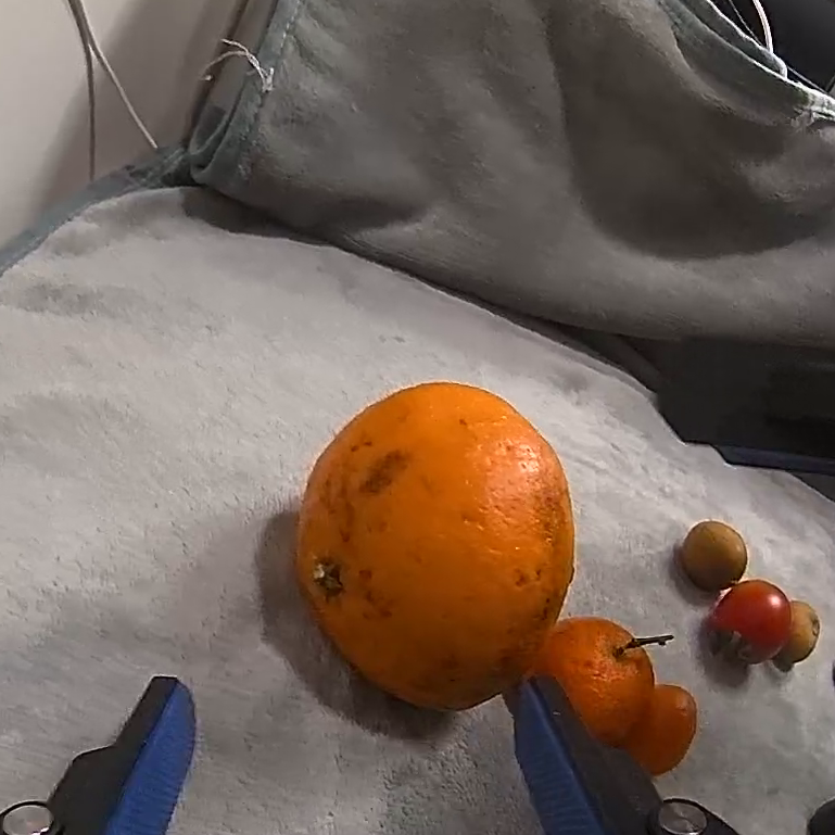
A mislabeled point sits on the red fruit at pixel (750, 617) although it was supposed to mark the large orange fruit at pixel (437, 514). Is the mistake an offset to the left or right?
right
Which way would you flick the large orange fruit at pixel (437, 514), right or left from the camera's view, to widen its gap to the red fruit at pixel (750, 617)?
left
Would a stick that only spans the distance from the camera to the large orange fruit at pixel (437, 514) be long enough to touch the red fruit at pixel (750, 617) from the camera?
no
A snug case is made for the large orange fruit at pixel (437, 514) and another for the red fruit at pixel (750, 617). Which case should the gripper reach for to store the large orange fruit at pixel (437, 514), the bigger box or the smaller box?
the bigger box
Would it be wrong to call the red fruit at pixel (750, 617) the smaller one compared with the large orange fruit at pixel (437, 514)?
no
